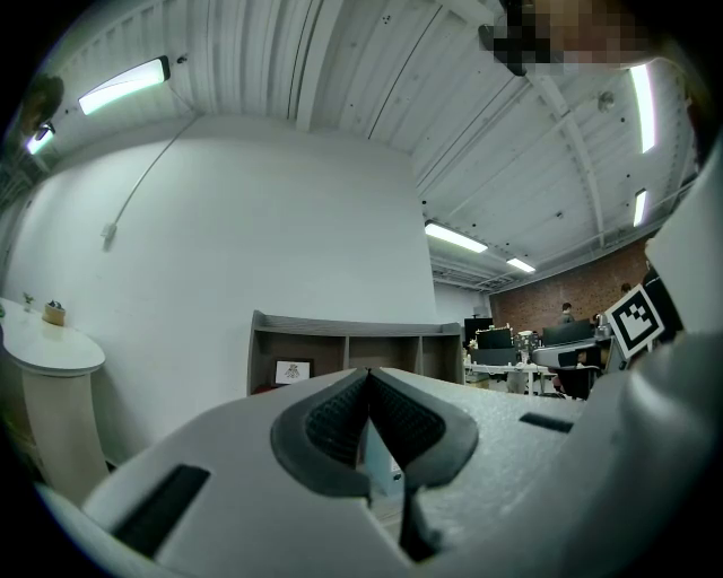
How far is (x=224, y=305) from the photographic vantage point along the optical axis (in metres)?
0.56

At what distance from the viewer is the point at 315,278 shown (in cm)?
72.0

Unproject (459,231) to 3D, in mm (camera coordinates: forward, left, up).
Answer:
(1890, -1183, 682)

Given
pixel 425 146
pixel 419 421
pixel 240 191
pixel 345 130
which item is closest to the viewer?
pixel 419 421

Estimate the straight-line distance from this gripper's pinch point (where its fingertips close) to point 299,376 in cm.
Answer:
57.9

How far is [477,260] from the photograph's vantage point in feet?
11.15

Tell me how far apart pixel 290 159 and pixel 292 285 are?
81.0 cm

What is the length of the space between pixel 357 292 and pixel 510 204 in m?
2.58

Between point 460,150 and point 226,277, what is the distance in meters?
2.05

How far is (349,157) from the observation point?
1.04 m

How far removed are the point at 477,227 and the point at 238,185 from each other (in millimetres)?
3010

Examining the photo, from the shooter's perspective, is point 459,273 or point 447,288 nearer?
point 459,273

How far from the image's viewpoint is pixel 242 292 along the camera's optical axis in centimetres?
59.4

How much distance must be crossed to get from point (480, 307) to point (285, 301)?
18.598 ft

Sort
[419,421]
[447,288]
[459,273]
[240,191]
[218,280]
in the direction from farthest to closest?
[447,288], [459,273], [240,191], [218,280], [419,421]

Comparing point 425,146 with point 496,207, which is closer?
point 425,146

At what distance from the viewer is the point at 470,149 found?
117.3 centimetres

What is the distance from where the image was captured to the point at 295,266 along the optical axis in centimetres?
70.2

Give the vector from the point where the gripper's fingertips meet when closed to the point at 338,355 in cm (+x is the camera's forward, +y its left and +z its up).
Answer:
(54.9, 10.9, -22.3)

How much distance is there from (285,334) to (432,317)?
2.403 feet

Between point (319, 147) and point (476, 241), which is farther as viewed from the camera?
point (476, 241)

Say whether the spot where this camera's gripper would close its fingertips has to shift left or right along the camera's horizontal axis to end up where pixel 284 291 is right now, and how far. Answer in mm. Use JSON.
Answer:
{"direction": "left", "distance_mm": 331}

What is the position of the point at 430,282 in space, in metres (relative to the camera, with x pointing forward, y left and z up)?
(0.957, -0.396, 0.025)

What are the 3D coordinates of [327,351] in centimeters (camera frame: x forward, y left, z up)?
(64.9, 14.5, -25.9)

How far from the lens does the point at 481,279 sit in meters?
4.29

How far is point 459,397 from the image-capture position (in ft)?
0.21

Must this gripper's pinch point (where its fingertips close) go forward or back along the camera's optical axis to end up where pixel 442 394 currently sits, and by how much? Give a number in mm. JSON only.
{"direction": "back", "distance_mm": 40}
